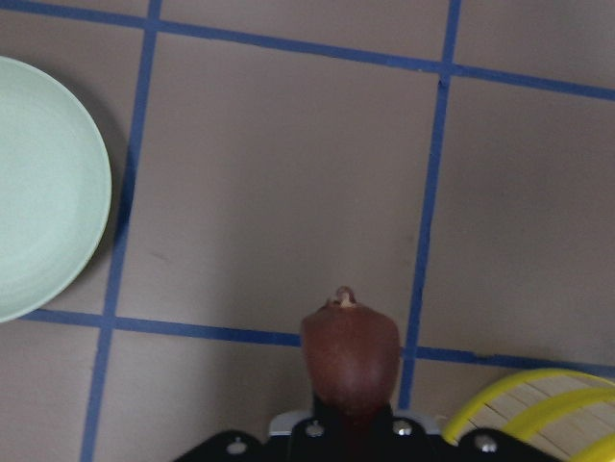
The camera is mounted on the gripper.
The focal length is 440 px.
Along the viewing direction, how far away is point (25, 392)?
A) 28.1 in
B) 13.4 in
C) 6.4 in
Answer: B
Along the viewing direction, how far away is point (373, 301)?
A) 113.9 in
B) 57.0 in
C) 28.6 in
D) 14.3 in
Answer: D
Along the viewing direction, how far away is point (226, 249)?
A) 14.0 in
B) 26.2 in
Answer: A
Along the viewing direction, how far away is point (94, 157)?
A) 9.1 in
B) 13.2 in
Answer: B
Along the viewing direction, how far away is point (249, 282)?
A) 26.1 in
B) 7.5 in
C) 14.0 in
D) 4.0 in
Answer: C
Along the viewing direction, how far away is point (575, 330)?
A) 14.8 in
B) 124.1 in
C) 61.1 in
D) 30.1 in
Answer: A
